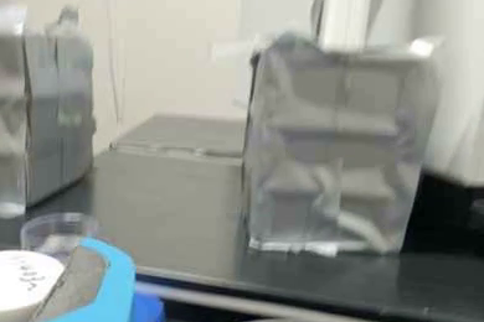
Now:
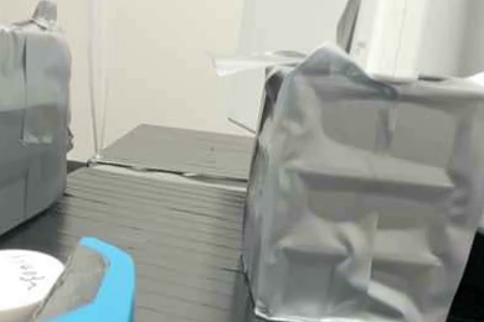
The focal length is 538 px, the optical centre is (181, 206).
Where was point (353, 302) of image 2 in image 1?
[327, 230]
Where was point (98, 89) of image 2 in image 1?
[113, 84]
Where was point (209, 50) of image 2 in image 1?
[215, 41]
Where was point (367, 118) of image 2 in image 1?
[328, 82]
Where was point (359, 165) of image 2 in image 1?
[324, 120]
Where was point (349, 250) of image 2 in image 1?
[321, 188]
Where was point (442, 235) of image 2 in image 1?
[394, 172]
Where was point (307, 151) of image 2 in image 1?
[282, 111]
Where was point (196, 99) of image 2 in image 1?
[205, 88]
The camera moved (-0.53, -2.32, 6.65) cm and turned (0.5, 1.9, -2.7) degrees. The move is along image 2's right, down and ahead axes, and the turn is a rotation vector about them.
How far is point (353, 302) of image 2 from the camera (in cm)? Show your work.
Same point in image 1: (327, 230)
Lens distortion: small
Corrected for the turn = (327, 230) rotated by (-0.5, -1.9, 2.7) degrees = (307, 241)
Parallax in y = 241 - 302 = -61 px
Pixels from centre = 241 - 206 = 35 px
Depth = (focal length * move down - pixels from centre * move ahead) / parallax = (538 * (-2.32) - 35 * 6.65) / (-61) = (-1248.16 - 232.75) / (-61) = -1480.91 / (-61) = 24.3 cm
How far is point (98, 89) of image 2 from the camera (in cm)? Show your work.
Same point in image 1: (113, 84)
Lens distortion: small
Corrected for the turn = (113, 84) rotated by (-0.5, -1.9, 2.7) degrees = (101, 85)
Parallax in y = 85 - 89 = -4 px, too small to triangulate
Depth: about 113.3 cm
